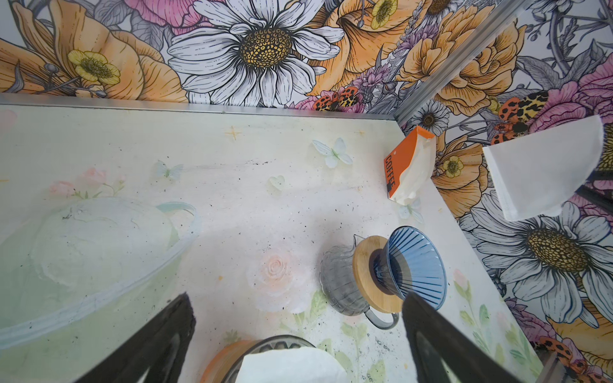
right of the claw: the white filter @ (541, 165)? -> yes
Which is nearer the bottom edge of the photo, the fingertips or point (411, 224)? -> the fingertips
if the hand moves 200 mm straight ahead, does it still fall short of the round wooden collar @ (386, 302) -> no
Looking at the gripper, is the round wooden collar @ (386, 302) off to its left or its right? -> right
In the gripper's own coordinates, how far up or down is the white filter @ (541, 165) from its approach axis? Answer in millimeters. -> 21 mm down
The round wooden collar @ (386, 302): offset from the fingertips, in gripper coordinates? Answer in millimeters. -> 121 mm to the right, 177 mm down and 131 mm forward
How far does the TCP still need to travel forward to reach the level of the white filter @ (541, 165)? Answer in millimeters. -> 203 mm
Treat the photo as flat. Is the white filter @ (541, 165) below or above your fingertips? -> above
